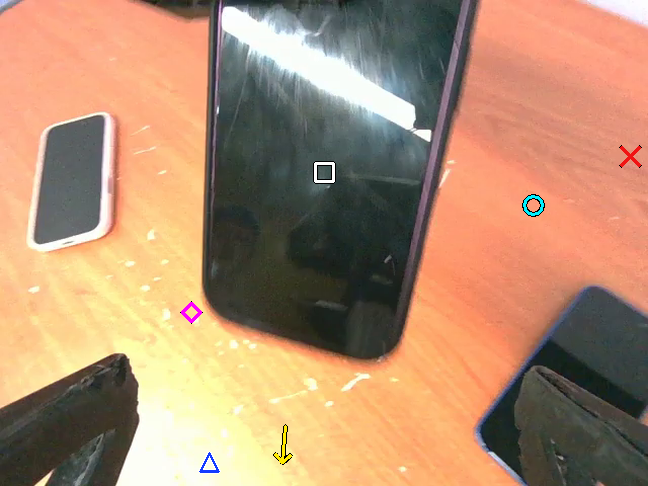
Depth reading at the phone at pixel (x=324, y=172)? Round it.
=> 0.12 m.
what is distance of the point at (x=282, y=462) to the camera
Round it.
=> 0.27 m.
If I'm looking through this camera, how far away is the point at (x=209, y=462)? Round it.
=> 0.28 m.
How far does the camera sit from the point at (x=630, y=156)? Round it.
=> 0.34 m.
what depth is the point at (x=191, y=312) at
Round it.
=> 0.33 m.
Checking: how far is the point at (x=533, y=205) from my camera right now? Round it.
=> 0.33 m.
